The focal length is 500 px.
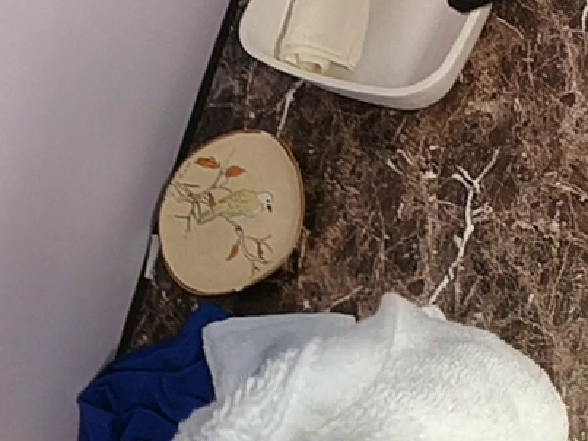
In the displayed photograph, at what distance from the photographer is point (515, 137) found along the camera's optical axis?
1.541 ft

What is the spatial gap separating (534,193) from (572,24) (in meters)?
0.20

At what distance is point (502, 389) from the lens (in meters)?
0.13

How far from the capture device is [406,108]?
20.97 inches

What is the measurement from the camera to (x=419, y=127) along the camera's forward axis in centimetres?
52.1

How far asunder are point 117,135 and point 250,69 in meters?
0.20

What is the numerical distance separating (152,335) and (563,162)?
504 mm

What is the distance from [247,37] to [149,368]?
0.41m

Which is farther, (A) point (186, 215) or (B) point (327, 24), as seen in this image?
(A) point (186, 215)

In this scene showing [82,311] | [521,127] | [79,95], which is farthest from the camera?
[82,311]

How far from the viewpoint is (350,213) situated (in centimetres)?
52.7

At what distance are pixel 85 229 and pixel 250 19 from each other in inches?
12.76

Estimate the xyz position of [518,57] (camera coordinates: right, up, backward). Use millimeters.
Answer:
(248, 172, -490)

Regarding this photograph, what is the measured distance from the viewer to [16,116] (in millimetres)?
466

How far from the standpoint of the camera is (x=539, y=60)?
478 millimetres

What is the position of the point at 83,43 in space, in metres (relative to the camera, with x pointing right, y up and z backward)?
(-0.242, 0.211, -0.526)

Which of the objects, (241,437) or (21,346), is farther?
(21,346)

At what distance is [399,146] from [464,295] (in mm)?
171

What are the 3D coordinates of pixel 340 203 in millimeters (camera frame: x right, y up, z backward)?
(50, 18, -536)

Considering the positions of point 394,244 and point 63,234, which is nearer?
point 394,244

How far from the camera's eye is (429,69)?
1.733ft

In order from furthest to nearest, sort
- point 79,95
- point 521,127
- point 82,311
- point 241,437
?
point 82,311 → point 79,95 → point 521,127 → point 241,437

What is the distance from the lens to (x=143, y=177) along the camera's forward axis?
2.092ft
